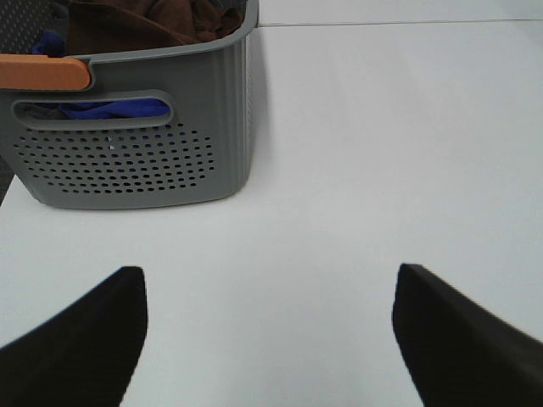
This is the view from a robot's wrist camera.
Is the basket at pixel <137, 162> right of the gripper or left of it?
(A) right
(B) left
(B) left
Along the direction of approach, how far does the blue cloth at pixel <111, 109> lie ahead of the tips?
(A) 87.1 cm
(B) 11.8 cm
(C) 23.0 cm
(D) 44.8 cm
(C) 23.0 cm
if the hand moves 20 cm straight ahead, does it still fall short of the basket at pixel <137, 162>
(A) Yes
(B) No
(A) Yes
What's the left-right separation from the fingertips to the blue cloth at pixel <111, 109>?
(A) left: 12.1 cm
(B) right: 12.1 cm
(A) left: 12.1 cm
